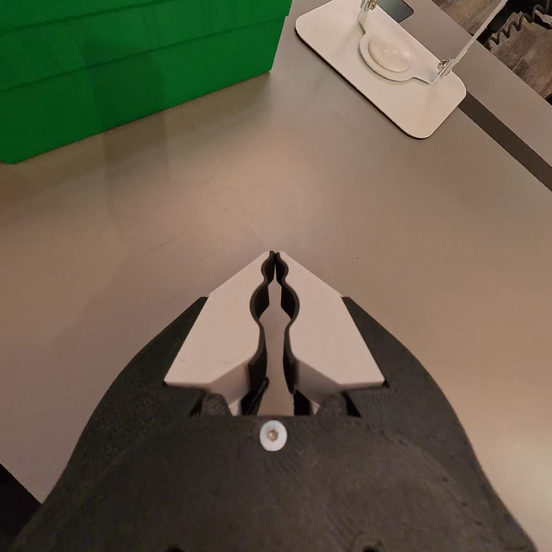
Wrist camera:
Prompt: Please compute the straight-line distance between pixel (x=356, y=297) and pixel (x=513, y=251). [cm]
Response: 22.0

Prompt: Could you estimate how far the grey table located at (x=328, y=209) is from the camera (cm)?
Response: 23.3

Prompt: Quick one: the green bin wall located at (x=119, y=65) or pixel (x=513, y=251), which is farther out from the camera?
Response: pixel (x=513, y=251)

Prompt: How far away from the viewer does pixel (x=521, y=178) sit (cm)?
Response: 31.6

Prompt: What distance is there between the green bin wall located at (x=119, y=65) and the grey table located at (x=328, y=209) (cm)?
Response: 19.6

Prompt: Let me check the distance from pixel (x=486, y=178) to pixel (x=484, y=189). [cm]
Response: 2.0

Prompt: So is pixel (x=172, y=55) further from the camera than 8.4 cm, would you say? Write 1 for yes and 0 for no.
Response: 1

